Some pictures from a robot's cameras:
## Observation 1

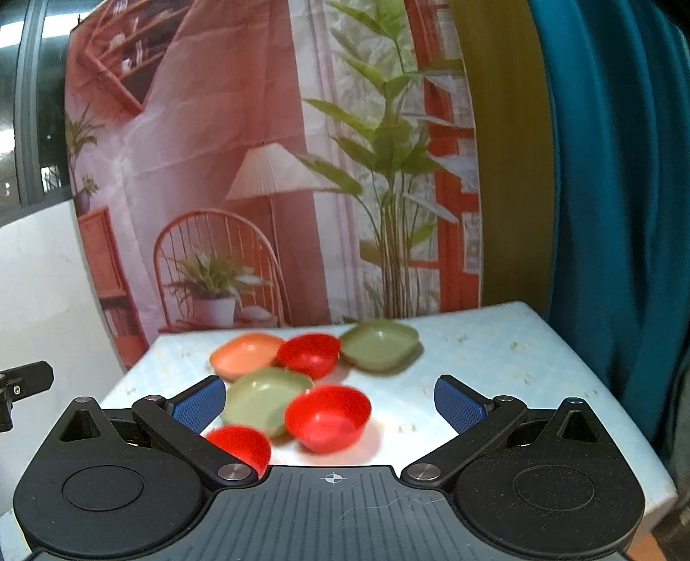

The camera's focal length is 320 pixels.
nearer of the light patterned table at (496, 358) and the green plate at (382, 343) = light patterned table
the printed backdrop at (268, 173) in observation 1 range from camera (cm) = 73.2
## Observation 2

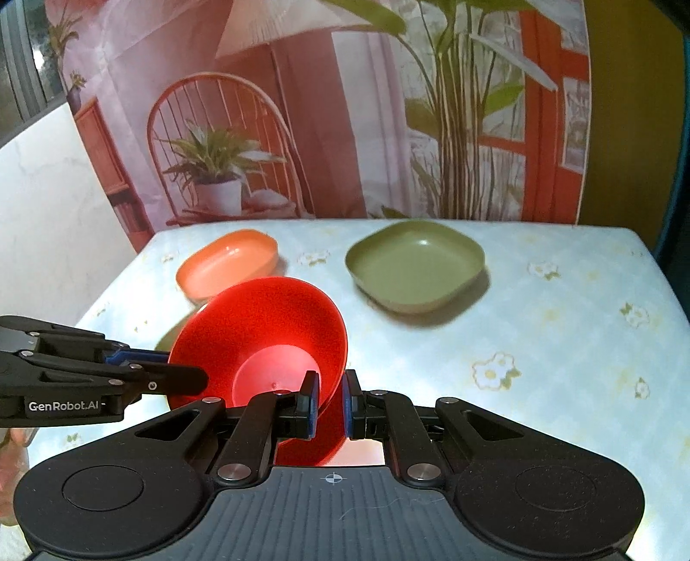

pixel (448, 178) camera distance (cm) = 48.6
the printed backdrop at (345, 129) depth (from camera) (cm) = 49.3
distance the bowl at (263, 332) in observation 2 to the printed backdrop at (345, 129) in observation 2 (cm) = 43.4
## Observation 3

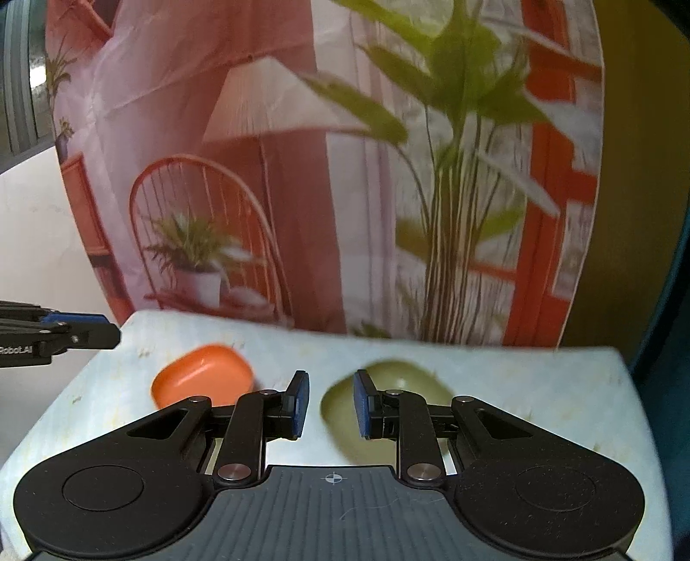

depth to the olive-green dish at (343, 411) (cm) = 38.6
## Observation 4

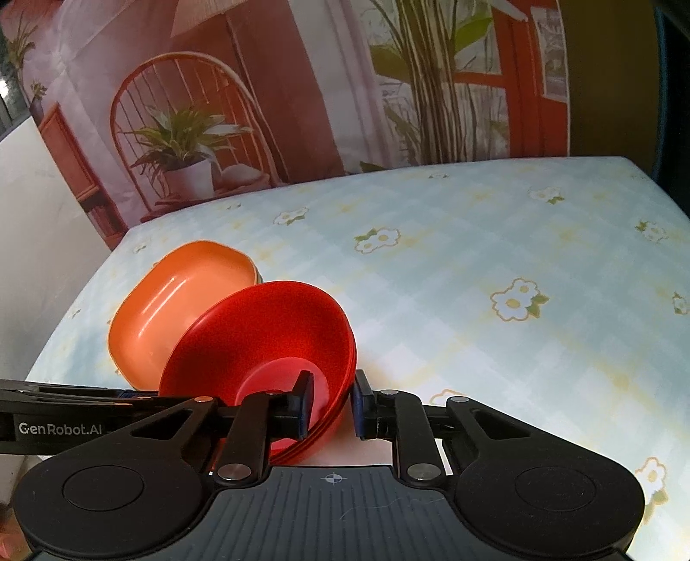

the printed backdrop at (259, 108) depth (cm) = 47.9
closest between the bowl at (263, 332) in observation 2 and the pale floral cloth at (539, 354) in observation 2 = bowl
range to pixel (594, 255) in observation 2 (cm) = 34.3
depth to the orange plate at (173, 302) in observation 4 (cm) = 30.4
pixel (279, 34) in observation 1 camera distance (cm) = 58.4
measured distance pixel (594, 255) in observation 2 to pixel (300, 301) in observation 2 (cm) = 42.6
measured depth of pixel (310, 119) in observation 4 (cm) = 48.1
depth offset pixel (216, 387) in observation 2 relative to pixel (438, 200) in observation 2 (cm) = -34.2
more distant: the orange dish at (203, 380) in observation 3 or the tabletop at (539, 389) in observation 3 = orange dish
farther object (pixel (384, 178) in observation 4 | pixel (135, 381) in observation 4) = pixel (384, 178) in observation 4
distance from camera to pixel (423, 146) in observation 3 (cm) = 38.5
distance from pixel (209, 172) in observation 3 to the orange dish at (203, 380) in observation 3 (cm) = 35.6
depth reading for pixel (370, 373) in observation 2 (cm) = 29.5
